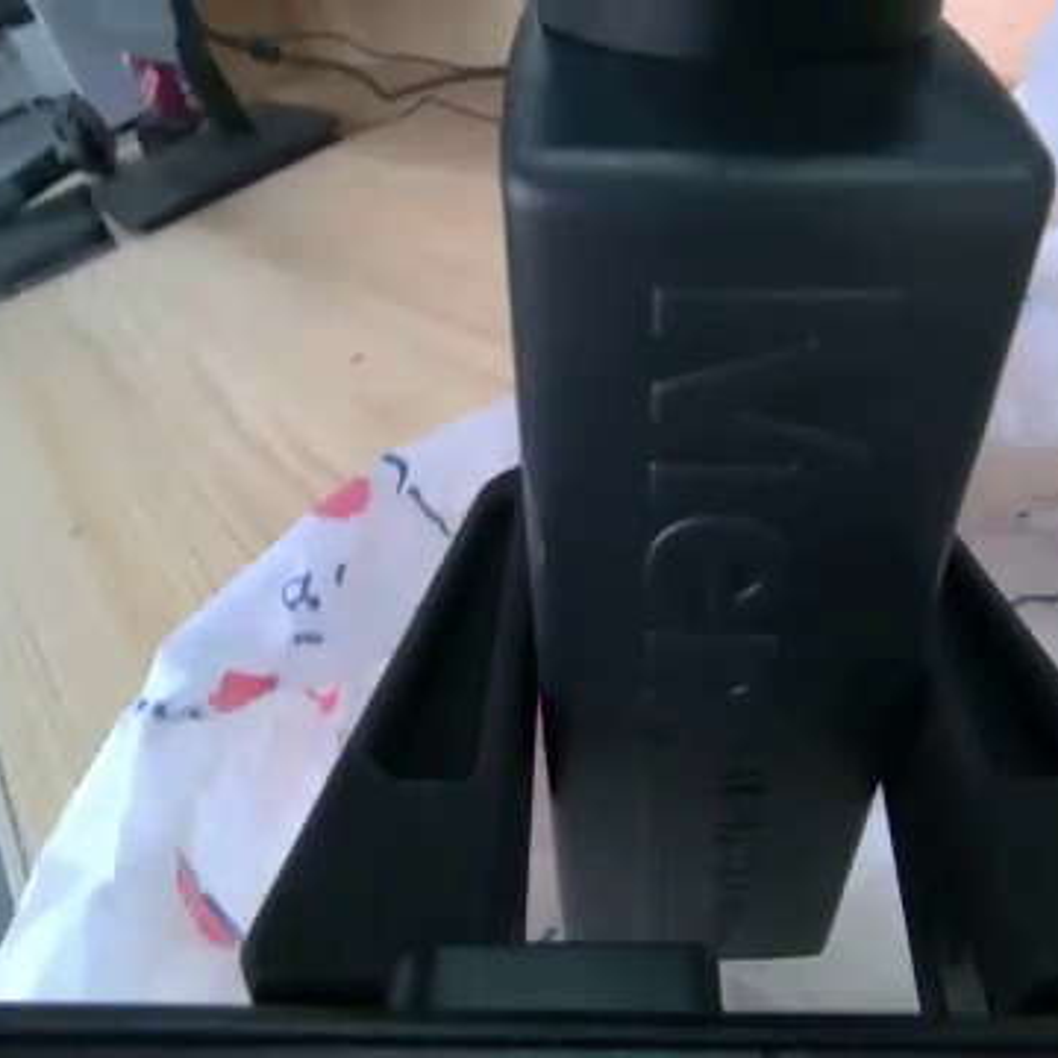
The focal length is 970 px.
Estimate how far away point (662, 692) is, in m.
0.087
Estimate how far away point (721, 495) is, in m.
0.072
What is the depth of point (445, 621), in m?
0.094
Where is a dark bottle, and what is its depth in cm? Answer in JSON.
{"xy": [780, 177], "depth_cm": 5.7}
